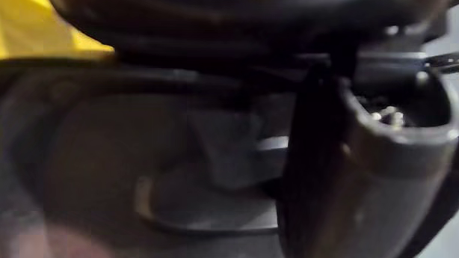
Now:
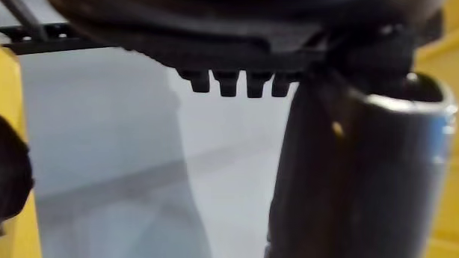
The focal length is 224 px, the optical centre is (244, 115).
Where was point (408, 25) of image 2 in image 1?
on the gripper
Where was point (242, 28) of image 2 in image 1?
moved
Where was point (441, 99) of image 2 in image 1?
on the gripper
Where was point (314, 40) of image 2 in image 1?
on the gripper
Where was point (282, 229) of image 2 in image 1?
on the gripper
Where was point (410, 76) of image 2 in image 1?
moved
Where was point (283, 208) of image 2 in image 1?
on the gripper
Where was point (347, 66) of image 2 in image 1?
on the gripper
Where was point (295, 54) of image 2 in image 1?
on the gripper
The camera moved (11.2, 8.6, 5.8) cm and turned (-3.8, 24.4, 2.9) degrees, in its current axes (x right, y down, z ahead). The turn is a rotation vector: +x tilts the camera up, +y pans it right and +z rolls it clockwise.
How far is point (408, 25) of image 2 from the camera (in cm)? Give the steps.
In image 1: it moves with the camera, so can't triangulate
Depth: about 4.6 cm
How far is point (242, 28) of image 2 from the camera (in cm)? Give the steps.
In image 1: it moved, so can't triangulate
Depth: about 4.5 cm
